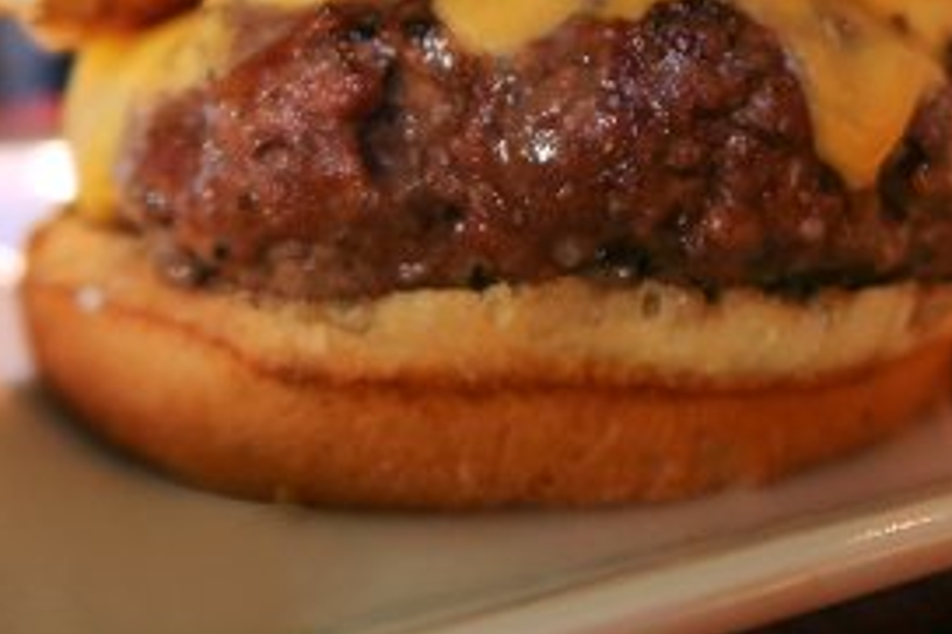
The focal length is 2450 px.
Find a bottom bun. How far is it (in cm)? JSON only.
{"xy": [484, 383], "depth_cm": 25.3}
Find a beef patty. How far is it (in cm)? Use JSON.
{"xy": [565, 159], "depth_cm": 25.0}
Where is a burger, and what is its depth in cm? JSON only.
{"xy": [509, 33], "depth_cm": 25.2}
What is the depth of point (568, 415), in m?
0.26
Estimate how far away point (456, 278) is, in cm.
25.2
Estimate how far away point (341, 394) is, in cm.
25.3
